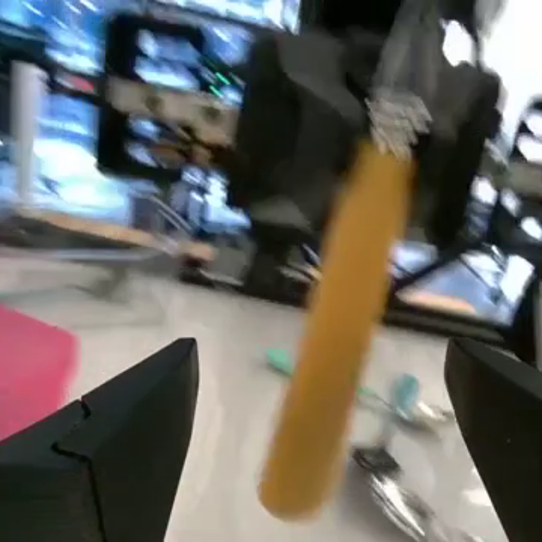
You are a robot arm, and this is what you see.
From the tips of the fingers, how far is it to the held orange-handled spoon at pixel 342,322 in cm? A rough figure will do. Return JSON.
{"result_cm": 1}
